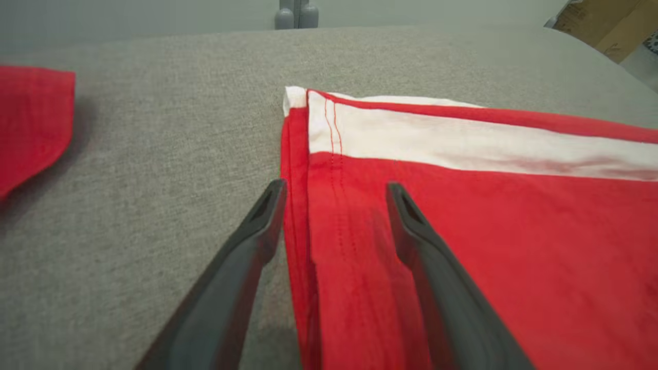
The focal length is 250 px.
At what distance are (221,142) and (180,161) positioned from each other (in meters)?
0.02

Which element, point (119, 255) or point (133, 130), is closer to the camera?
point (119, 255)

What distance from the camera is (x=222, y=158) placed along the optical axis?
0.12 m

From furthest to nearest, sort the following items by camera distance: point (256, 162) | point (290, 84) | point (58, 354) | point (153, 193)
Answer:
point (290, 84) > point (256, 162) > point (153, 193) > point (58, 354)

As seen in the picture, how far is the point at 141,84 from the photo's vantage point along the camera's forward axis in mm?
137

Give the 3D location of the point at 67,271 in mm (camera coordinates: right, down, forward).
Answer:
(-89, 32, 81)

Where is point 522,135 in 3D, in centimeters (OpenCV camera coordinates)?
(12.8, -2.7, 16.2)

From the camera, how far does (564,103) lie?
208 millimetres

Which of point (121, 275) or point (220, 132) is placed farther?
point (220, 132)

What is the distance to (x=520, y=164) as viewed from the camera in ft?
0.49

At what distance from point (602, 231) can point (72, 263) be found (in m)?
0.24

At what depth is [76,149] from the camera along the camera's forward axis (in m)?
0.10

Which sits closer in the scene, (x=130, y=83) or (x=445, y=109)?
(x=130, y=83)

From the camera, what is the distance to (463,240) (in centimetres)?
11.5

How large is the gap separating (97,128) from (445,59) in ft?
0.80

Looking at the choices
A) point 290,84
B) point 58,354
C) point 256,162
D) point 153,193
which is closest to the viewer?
point 58,354

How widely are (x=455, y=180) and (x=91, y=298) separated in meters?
0.16

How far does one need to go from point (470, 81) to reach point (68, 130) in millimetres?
252

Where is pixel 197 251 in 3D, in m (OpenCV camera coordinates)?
(-0.049, 0.028, 0.094)

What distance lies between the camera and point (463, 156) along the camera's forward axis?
14.7 centimetres

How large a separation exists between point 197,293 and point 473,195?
0.13 m

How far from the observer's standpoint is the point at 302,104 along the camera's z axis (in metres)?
0.15

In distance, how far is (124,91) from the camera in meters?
0.13
